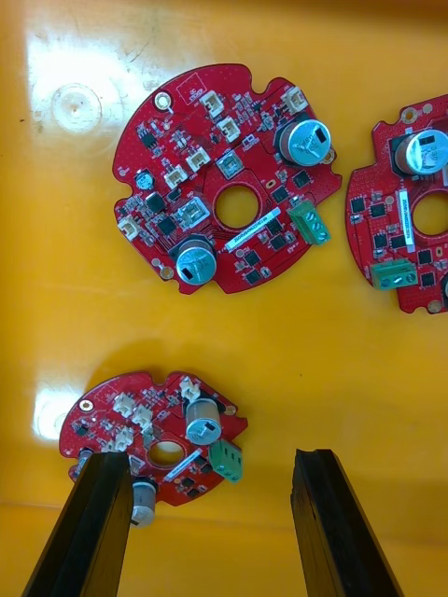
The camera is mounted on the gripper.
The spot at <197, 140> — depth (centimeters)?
Approximately 14.4 centimeters.
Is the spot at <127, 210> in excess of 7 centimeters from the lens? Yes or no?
Yes.
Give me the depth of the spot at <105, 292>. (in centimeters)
Approximately 17.4 centimeters.
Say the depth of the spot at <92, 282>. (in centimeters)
Approximately 17.3 centimeters.
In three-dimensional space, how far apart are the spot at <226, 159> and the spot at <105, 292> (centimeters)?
Approximately 8.2 centimeters.
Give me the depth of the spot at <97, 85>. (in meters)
Approximately 0.150 meters.
